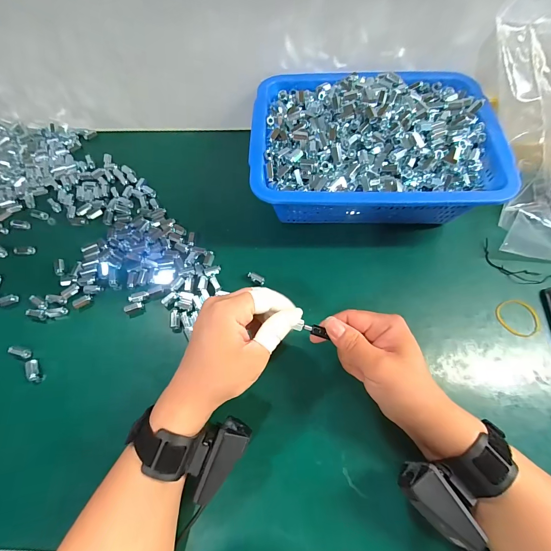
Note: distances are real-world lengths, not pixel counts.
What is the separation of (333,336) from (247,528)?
0.656 ft

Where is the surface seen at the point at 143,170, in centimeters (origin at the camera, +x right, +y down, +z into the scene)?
(-21.2, -16.9, 48.2)

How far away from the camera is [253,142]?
372 mm

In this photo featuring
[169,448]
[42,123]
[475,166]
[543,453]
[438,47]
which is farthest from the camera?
[42,123]

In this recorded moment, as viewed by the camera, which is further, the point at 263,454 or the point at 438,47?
the point at 438,47

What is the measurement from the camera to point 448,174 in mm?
347

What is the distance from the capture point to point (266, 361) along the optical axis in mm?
264

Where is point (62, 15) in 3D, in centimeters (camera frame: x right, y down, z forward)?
(-27.3, -33.4, 38.4)

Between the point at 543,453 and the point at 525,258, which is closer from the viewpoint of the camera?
the point at 543,453

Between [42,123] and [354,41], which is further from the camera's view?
[42,123]

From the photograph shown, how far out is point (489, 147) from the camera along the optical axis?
36.3 cm

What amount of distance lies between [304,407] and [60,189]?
1.583ft

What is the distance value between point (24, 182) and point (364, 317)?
0.551 m

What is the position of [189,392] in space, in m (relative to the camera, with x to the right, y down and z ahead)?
(-0.072, 0.098, 0.251)

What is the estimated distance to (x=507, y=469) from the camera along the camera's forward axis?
9.37 inches

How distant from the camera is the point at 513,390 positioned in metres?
0.326

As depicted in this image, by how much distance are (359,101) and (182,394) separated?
0.389 metres

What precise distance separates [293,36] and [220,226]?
10.71 inches

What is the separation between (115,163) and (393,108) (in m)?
0.424

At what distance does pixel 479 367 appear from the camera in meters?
0.337

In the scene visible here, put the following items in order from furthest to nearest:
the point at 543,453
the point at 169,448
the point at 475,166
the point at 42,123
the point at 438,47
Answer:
the point at 42,123, the point at 438,47, the point at 475,166, the point at 543,453, the point at 169,448

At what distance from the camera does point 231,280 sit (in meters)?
0.392

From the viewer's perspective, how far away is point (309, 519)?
285 millimetres
